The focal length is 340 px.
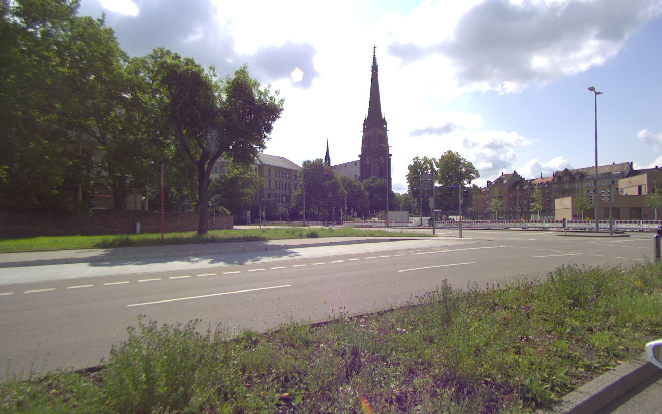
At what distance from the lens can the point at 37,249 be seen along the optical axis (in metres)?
12.9

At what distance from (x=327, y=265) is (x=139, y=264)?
6150 mm

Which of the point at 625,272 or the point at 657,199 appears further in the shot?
the point at 657,199

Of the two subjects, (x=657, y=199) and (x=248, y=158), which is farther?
(x=657, y=199)

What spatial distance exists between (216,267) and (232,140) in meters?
14.1

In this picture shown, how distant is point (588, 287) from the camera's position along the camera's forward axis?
5406mm

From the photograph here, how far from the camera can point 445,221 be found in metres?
50.1

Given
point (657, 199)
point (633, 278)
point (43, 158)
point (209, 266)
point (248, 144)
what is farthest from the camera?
point (657, 199)

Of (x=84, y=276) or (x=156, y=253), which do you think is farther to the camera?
(x=156, y=253)

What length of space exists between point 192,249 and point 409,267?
29.4ft

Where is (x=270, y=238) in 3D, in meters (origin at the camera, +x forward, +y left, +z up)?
(17.61, 3.28, -1.42)

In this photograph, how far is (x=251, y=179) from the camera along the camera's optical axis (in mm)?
65275

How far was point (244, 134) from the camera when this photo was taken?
19.6m

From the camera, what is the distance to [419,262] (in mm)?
9782

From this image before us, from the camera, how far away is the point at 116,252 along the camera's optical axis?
12.3 m

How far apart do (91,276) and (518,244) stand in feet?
52.8

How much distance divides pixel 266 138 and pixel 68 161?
25.9 meters

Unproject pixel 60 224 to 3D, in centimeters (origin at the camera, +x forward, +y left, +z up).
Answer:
(2865, 2307, -118)

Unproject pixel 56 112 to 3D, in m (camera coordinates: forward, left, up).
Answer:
(32.56, 26.59, 8.93)

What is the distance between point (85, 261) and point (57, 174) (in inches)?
785

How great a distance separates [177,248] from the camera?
1354 cm

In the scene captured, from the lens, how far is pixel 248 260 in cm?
1169

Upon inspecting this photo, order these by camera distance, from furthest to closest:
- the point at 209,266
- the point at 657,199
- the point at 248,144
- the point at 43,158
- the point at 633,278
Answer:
the point at 657,199 → the point at 43,158 → the point at 248,144 → the point at 209,266 → the point at 633,278
